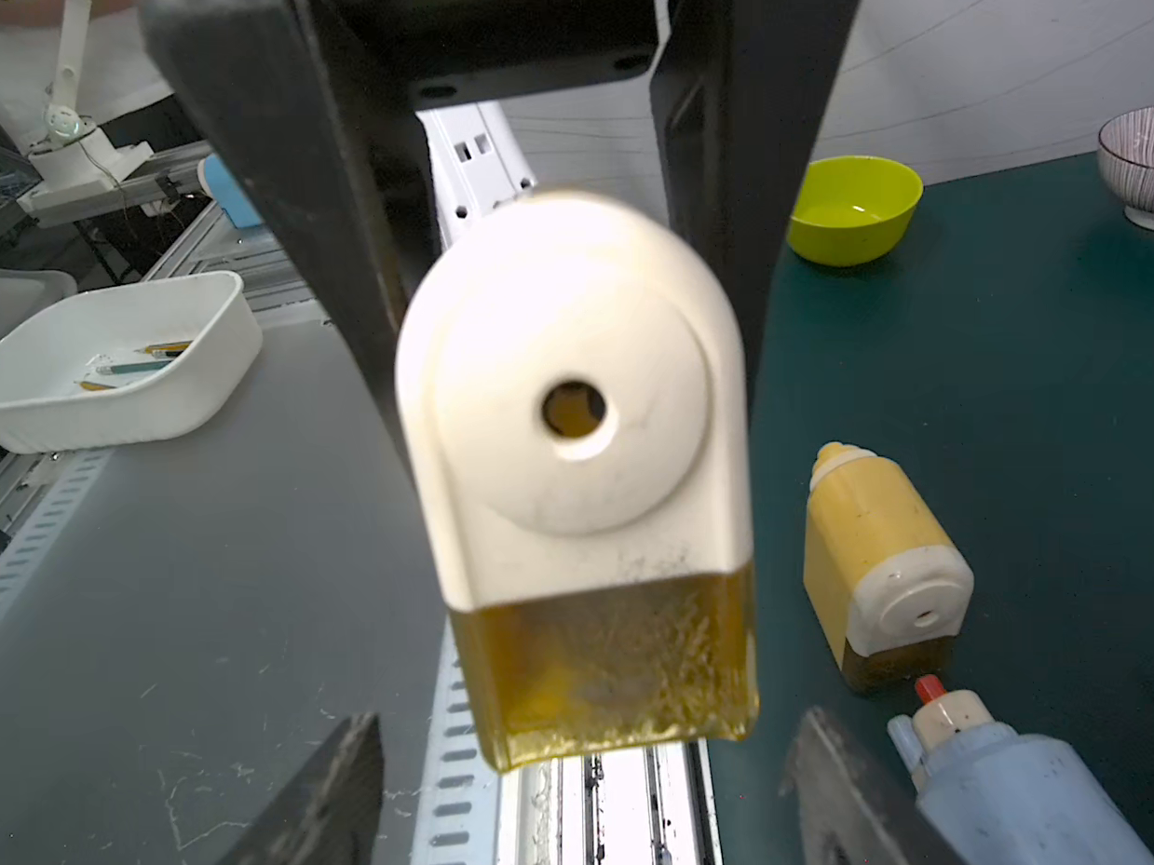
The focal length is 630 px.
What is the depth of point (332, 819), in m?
0.078
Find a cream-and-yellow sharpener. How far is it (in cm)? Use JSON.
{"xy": [571, 345], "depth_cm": 7.2}
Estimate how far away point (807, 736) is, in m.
0.091
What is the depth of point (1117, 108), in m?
0.568
